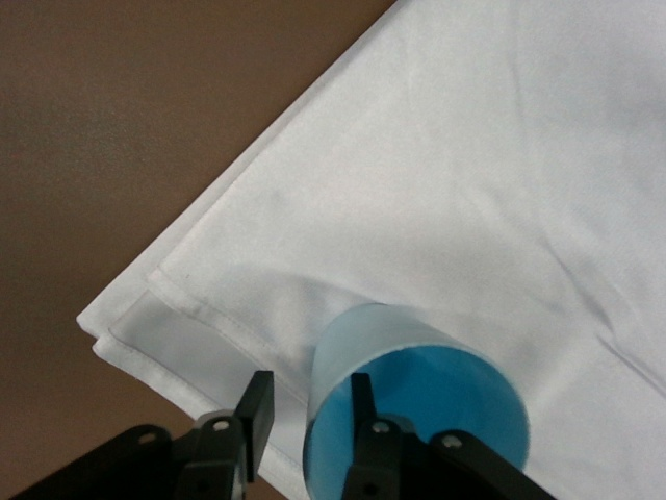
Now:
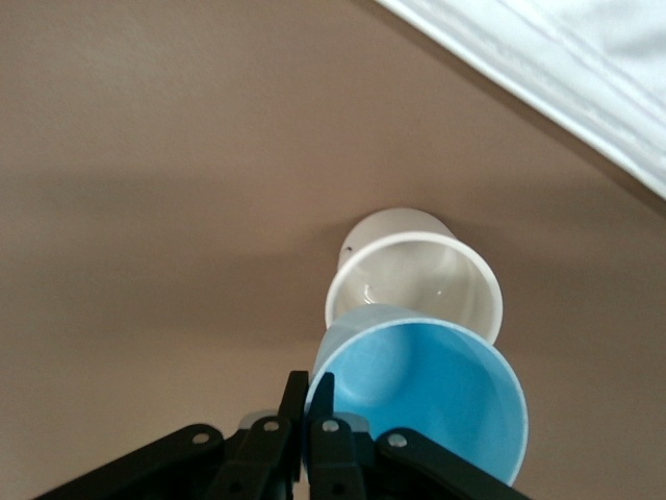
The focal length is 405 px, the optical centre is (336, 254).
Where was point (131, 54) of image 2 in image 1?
out of view
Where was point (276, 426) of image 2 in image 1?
on the gripper
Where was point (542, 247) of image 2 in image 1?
out of view
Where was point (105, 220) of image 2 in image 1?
out of view
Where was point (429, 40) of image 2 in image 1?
out of view
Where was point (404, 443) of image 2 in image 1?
on the gripper
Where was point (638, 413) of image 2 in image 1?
out of view
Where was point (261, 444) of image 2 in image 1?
on the gripper
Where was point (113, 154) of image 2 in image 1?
out of view
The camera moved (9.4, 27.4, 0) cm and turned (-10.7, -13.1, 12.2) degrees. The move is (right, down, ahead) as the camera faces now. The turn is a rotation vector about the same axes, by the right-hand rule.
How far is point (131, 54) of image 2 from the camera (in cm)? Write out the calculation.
In image 1: out of view, so can't triangulate
Depth by eye ≈ 26.0 cm
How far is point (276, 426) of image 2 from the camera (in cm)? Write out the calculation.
In image 1: it moves with the camera, so can't triangulate
Depth by eye ≈ 11.8 cm
